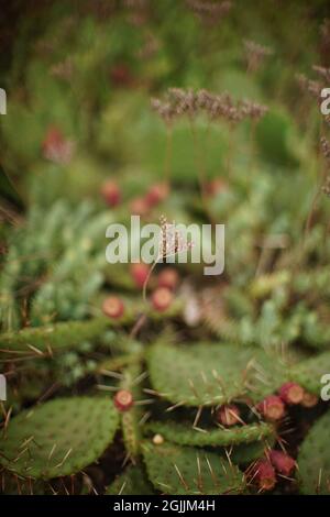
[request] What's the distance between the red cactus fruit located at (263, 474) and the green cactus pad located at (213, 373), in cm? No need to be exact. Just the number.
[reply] 9
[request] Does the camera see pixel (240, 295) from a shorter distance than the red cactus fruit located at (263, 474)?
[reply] Nope
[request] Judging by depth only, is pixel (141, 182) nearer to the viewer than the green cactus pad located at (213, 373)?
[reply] Nope
